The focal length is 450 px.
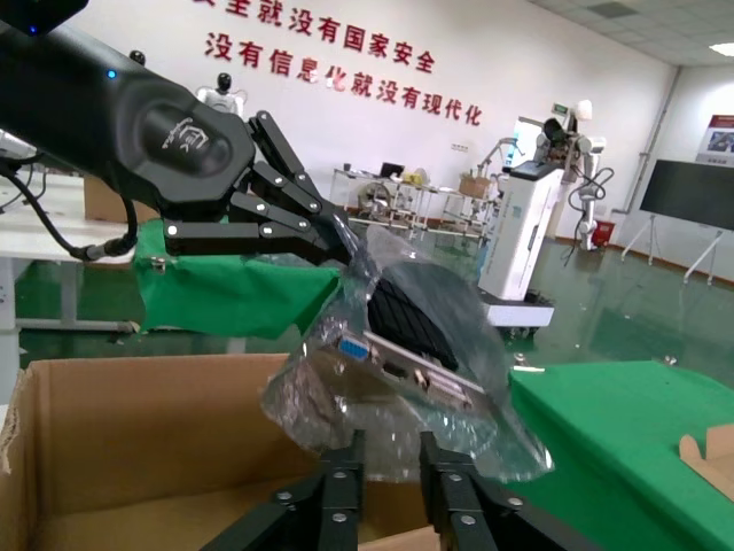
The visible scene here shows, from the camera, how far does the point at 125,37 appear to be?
169.40 inches

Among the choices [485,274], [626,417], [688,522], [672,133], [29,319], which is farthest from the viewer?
[672,133]

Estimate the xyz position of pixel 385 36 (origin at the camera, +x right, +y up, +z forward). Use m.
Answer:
(0.187, 2.738, 5.049)

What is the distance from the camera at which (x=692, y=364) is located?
3.18 m

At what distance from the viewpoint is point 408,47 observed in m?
5.16

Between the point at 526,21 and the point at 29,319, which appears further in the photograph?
the point at 526,21

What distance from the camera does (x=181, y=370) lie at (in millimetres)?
416

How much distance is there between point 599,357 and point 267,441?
3.04 metres

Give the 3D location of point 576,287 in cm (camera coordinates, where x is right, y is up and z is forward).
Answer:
(216.4, -9.6, 468.3)

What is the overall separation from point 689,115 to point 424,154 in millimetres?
3732

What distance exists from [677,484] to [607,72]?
6778 millimetres

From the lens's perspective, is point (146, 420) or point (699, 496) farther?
point (699, 496)

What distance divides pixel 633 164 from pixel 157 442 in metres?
7.62

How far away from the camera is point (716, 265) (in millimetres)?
5448

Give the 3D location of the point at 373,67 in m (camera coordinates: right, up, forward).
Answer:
(0.044, 2.406, 5.099)

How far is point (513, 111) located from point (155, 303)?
566.6 cm

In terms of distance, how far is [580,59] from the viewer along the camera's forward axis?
19.251 ft

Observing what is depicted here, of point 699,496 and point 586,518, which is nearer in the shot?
point 699,496

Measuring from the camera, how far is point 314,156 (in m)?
5.17

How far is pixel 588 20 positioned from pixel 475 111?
185.5cm

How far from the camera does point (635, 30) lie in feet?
18.29

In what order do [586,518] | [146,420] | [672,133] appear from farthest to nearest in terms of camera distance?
1. [672,133]
2. [586,518]
3. [146,420]

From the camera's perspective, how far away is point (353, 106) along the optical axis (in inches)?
203.01
